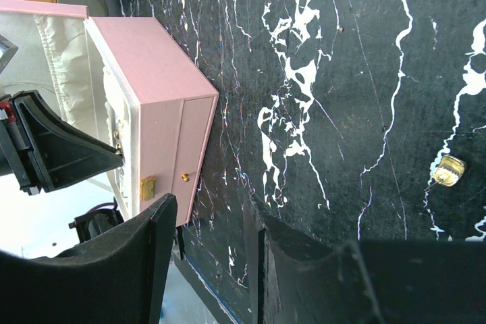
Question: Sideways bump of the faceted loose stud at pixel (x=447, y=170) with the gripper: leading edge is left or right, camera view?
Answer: Right

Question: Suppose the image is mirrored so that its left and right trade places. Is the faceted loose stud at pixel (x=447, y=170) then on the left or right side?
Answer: Left

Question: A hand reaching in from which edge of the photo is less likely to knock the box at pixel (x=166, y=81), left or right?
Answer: Right

